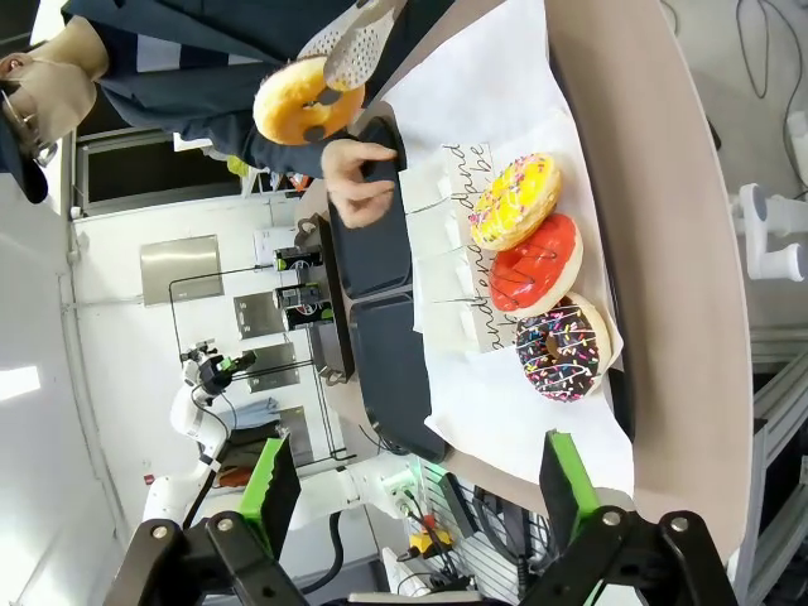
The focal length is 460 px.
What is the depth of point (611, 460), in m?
0.327
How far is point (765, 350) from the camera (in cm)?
92.6
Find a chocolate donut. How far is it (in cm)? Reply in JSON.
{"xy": [562, 344], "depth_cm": 34.4}
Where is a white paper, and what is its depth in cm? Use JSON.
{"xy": [495, 94], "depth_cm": 39.3}
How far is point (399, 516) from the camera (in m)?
1.130
